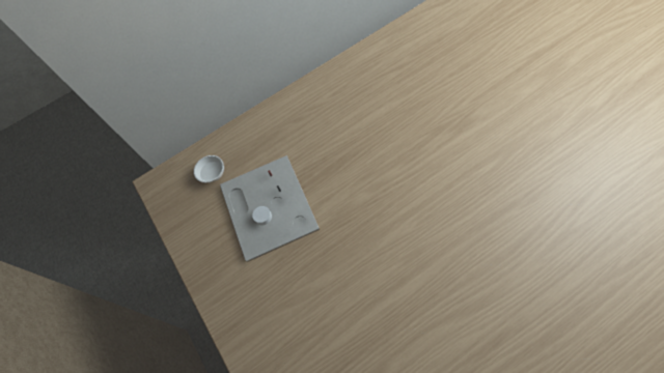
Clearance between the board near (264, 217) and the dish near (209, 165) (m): 0.01
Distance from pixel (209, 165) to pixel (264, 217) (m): 0.19
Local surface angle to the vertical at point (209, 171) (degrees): 90
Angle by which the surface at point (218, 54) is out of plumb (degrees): 0
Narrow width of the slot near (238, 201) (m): 0.03
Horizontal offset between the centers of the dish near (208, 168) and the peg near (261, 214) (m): 0.16
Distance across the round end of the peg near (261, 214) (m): 0.03
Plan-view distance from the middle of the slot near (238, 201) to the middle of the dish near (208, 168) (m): 0.10
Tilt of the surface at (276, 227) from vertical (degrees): 90
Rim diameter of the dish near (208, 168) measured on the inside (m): 0.06
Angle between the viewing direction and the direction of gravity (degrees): 28
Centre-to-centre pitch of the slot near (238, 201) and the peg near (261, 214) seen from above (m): 0.06
